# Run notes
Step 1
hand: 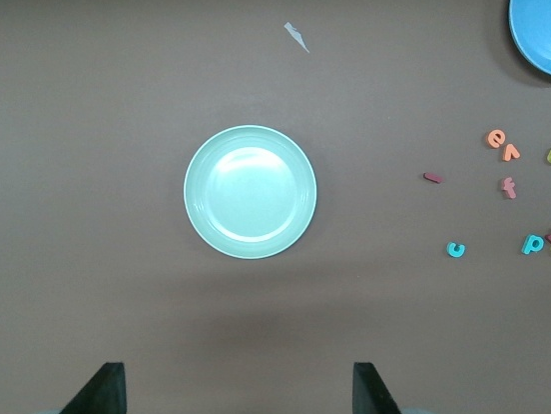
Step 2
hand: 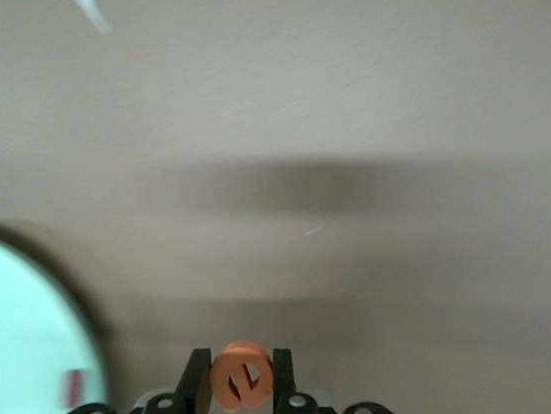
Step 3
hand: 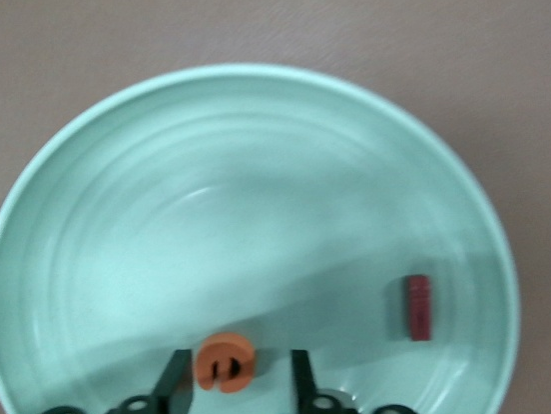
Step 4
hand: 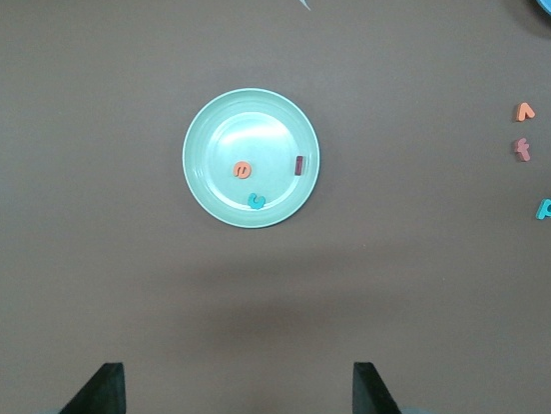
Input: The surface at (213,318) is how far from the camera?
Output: 60.5 cm
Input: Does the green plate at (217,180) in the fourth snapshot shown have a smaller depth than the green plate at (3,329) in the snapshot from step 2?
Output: no
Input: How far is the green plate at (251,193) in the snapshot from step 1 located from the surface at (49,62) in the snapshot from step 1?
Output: 36.4 cm
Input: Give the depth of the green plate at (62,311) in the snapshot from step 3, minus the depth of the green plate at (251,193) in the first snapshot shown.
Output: -44.6 cm
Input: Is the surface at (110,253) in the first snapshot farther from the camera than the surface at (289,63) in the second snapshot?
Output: yes
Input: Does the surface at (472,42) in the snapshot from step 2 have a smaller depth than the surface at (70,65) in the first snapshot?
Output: yes
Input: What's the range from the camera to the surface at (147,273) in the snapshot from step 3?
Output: 15.4 cm
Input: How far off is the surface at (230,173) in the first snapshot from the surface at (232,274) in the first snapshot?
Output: 15.8 cm
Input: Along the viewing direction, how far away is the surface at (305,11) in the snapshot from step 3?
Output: 14.4 cm
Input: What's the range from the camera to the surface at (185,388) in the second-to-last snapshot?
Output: 14.2 cm
